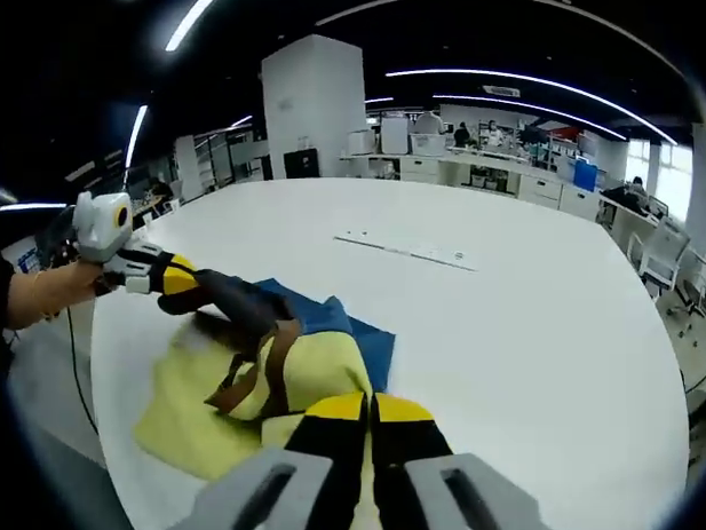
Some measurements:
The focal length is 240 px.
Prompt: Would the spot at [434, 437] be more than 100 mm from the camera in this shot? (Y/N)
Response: N

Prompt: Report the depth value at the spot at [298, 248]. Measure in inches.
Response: 18.9 in

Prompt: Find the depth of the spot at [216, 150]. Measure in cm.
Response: 503.1 cm

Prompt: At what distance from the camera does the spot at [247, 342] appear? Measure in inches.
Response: 10.1 in

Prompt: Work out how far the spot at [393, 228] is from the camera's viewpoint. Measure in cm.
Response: 53.0 cm

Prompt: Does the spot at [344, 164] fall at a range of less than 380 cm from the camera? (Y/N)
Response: Y

